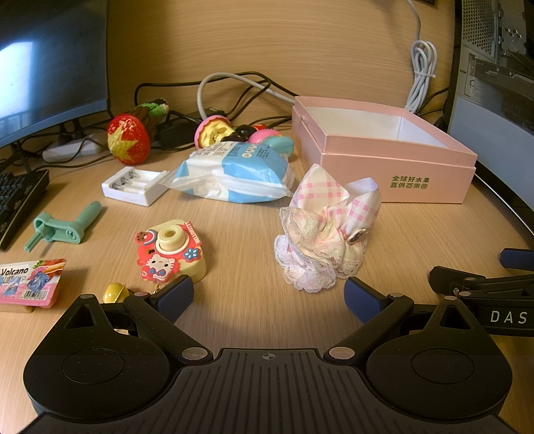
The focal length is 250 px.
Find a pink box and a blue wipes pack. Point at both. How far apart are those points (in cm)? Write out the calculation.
Pink box: at (414, 162), depth ≈ 20.7 cm
Blue wipes pack: at (240, 172), depth ≈ 20.3 cm
Offset in the image plane ≈ 16.7 cm
Depth offset = 20.7 - 20.3 = 0.4 cm
Total distance = √(offset in the image plane² + depth offset²) = √(16.7² + 0.4²) = 16.7 cm
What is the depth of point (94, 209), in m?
0.21
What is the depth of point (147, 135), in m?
0.27
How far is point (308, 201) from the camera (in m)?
0.14
